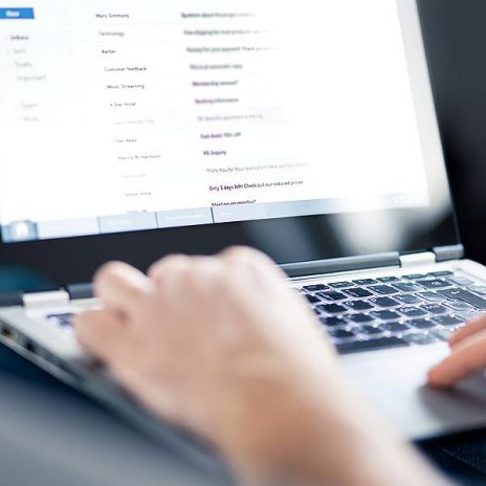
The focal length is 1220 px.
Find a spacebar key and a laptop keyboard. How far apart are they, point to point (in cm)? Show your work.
Spacebar key: at (370, 345), depth ≈ 69.9 cm
Laptop keyboard: at (390, 309), depth ≈ 76.2 cm
Gap in the image plane ≈ 2.5 cm
Depth gap = 76.2 - 69.9 = 6.3 cm
Straight-line distance = sqrt(gap in the image plane^2 + depth gap^2) = sqrt(2.5^2 + 6.3^2) = 6.8 cm
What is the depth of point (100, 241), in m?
0.771
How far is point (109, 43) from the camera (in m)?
0.793
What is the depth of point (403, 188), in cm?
86.9
